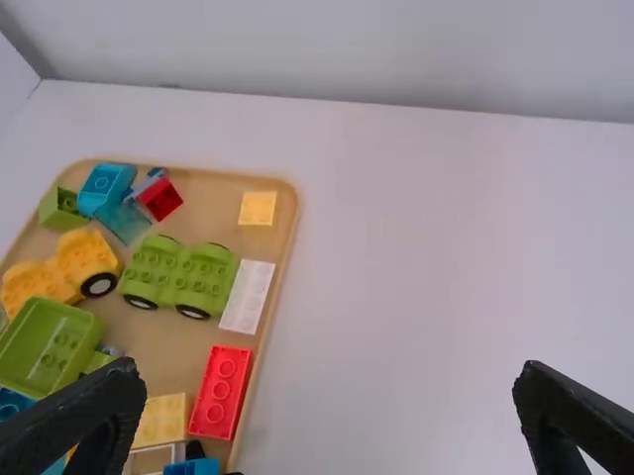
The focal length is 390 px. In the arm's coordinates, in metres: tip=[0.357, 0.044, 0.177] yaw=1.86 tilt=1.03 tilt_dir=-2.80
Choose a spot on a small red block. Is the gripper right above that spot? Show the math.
Small red block: at (214, 418)
Spot straight below the gripper: (352, 450)
Offset right in the picture ≈ -0.099 m
Offset up in the picture ≈ 0.021 m
Picture right, in the arm's axes = (cos(yaw), sin(yaw)) = (cos(1.86), sin(1.86)) = (-0.285, 0.958)
Picture up, in the arm's axes = (-sin(yaw), cos(yaw)) = (-0.958, -0.285)
Move = offset right × picture right + offset up × picture up = -0.099 × (-0.285, 0.958) + 0.021 × (-0.958, -0.285) = (0.008, -0.101) m
Target = tip + move = (0.357, 0.044) + (0.008, -0.101) = (0.365, -0.057) m
Distance to move = √(0.008² + (-0.101)²) = 0.101 m
Lined up (within 0.02 m)? 0.101 ≥ 0.02, so no
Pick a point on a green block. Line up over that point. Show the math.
Green block: at (60, 217)
Spot straight below the gripper: (352, 450)
Offset right in the picture ≈ -0.272 m
Offset up in the picture ≈ 0.198 m
Picture right, in the arm's axes = (cos(yaw), sin(yaw)) = (cos(1.86), sin(1.86)) = (-0.285, 0.958)
Picture up, in the arm's axes = (-sin(yaw), cos(yaw)) = (-0.958, -0.285)
Move = offset right × picture right + offset up × picture up = -0.272 × (-0.285, 0.958) + 0.198 × (-0.958, -0.285) = (-0.112, -0.317) m
Target = tip + move = (0.357, 0.044) + (-0.112, -0.317) = (0.245, -0.273) m
Distance to move = √((-0.112)² + (-0.317)²) = 0.336 m
Lined up already (within 0.02 m)? 0.336 ≥ 0.02, so no
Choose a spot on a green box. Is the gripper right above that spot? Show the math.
Green box: at (50, 341)
Spot straight below the gripper: (352, 450)
Offset right in the picture ≈ -0.238 m
Offset up in the picture ≈ 0.076 m
Picture right, in the arm's axes = (cos(yaw), sin(yaw)) = (cos(1.86), sin(1.86)) = (-0.285, 0.958)
Picture up, in the arm's axes = (-sin(yaw), cos(yaw)) = (-0.958, -0.285)
Move = offset right × picture right + offset up × picture up = -0.238 × (-0.285, 0.958) + 0.076 × (-0.958, -0.285) = (-0.005, -0.250) m
Target = tip + move = (0.357, 0.044) + (-0.005, -0.250) = (0.352, -0.206) m
Distance to move = √((-0.005)² + (-0.250)²) = 0.250 m
Lined up (within 0.02 m)? 0.250 ≥ 0.02, so no
